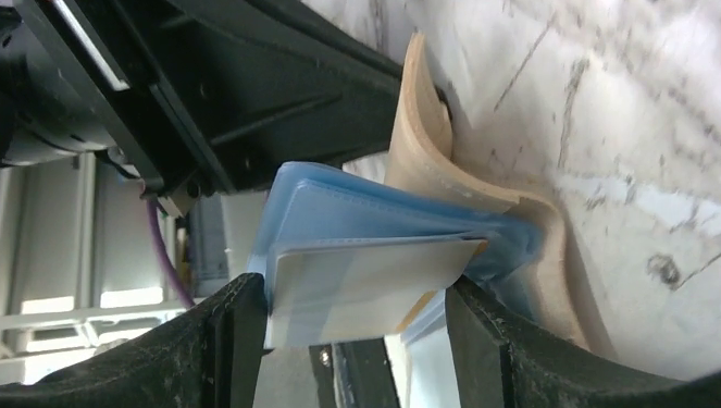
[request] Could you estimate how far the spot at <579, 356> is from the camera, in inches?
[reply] Roughly 3.0 inches
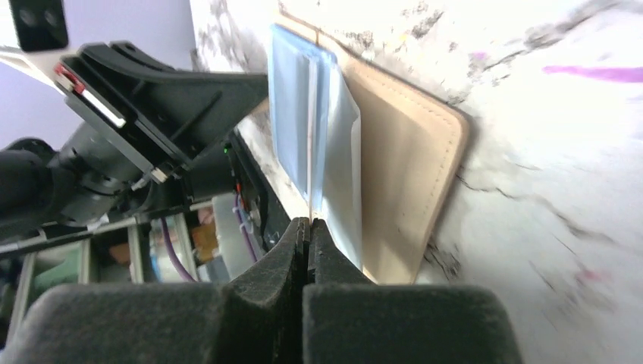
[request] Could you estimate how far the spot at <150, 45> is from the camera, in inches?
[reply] Roughly 21.5 inches
